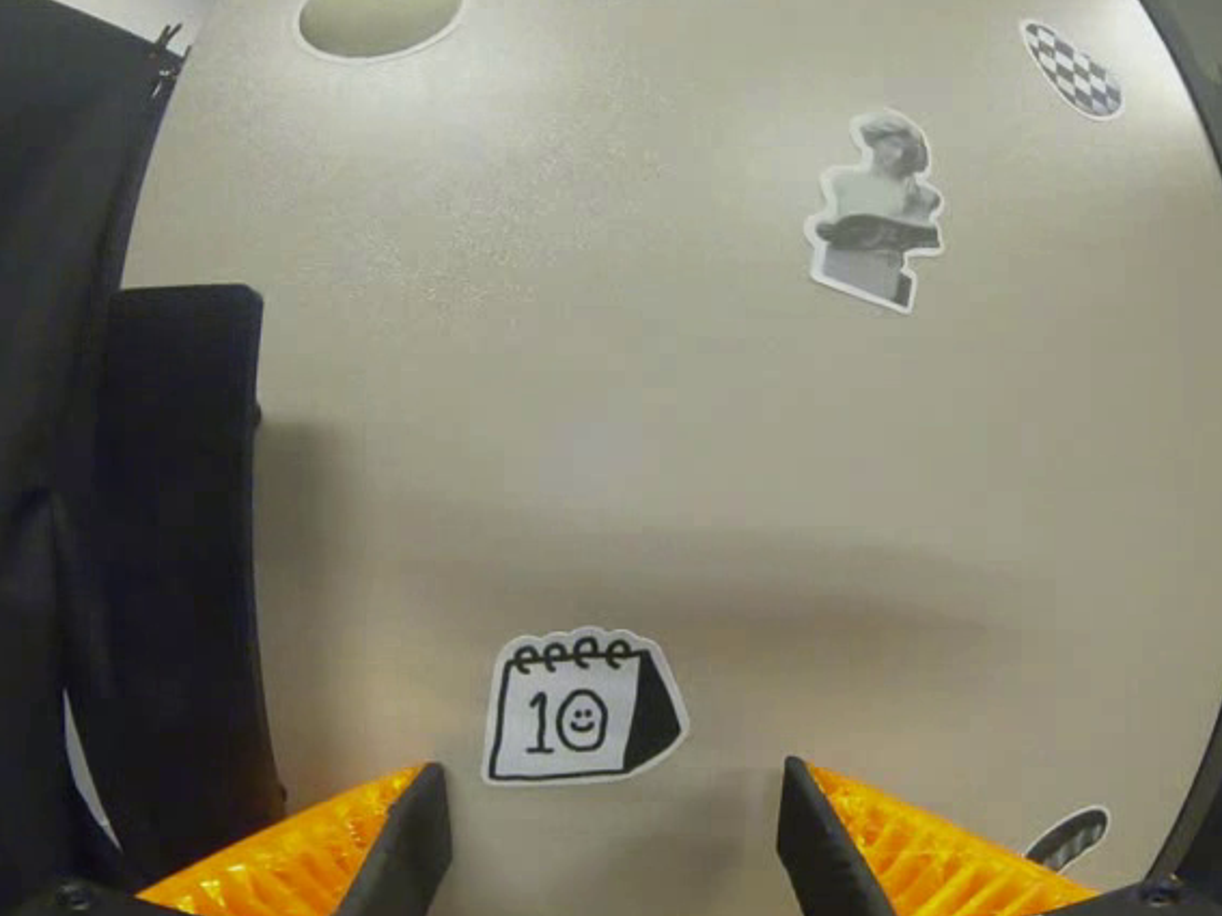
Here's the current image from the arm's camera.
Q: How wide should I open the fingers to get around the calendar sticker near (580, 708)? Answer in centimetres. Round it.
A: 4 cm
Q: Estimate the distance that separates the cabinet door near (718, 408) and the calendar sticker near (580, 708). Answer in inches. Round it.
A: 3 in
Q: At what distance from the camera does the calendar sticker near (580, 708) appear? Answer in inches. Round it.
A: 6 in
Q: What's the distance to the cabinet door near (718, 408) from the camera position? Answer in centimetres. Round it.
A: 15 cm
